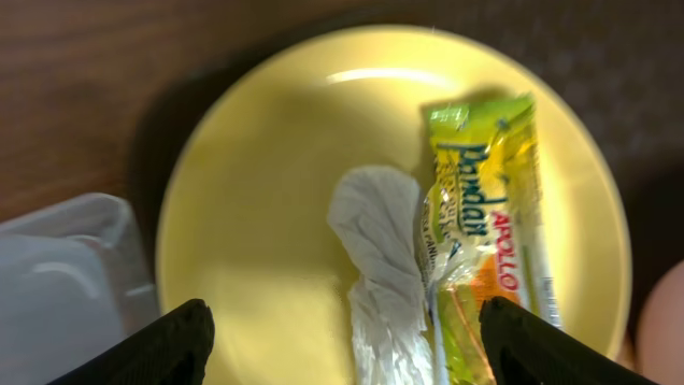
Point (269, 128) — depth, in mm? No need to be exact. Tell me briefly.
159 mm, roughly.
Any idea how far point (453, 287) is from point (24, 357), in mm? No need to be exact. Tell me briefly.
Roughly 186 mm.
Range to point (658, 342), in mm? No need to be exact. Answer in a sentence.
Point (658, 342) sits about 136 mm away.
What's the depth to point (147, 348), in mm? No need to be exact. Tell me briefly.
About 67 mm from the camera.
